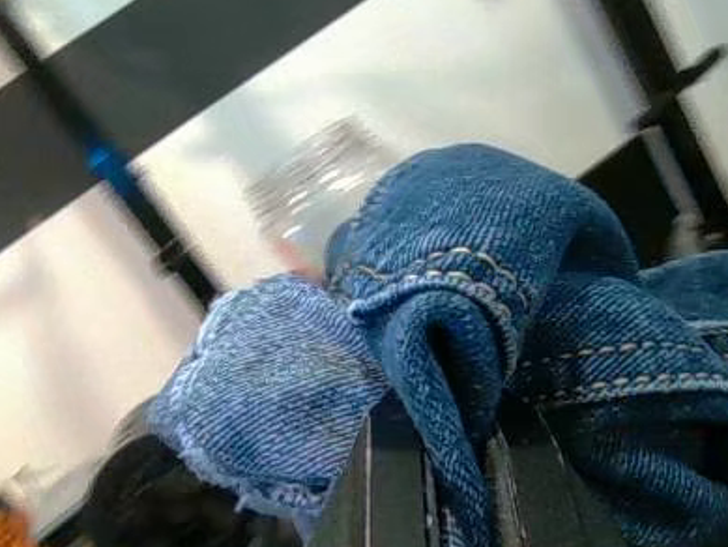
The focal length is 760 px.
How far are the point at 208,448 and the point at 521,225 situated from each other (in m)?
0.06

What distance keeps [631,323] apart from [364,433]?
0.04m

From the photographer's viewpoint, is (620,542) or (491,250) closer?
(620,542)

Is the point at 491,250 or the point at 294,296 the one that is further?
the point at 294,296

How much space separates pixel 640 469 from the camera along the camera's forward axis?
0.331ft

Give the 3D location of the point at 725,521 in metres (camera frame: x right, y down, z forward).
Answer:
(0.049, 0.034, 0.099)

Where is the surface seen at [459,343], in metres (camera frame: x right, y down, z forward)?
(0.011, 0.008, 0.086)

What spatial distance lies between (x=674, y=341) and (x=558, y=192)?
2.7 centimetres

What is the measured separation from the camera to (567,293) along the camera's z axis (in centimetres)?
11.0

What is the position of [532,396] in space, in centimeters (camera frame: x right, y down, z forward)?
(2.3, 1.7, 10.4)

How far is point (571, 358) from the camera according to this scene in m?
0.10

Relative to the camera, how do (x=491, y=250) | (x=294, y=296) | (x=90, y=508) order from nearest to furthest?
(x=491, y=250)
(x=294, y=296)
(x=90, y=508)

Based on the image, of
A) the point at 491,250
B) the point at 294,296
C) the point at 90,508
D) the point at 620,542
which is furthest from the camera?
the point at 90,508

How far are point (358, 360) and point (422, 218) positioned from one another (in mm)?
22

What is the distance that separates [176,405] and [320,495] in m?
0.03

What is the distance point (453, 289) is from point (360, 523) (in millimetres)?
29

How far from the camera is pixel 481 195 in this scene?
4.17 inches

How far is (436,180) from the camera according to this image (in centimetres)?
11.5

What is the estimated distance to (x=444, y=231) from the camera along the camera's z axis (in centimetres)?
9.9

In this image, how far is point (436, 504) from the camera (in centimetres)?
7.6

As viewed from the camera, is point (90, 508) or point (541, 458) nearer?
point (541, 458)

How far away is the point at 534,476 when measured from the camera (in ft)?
0.25

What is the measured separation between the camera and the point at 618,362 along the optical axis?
0.337 ft
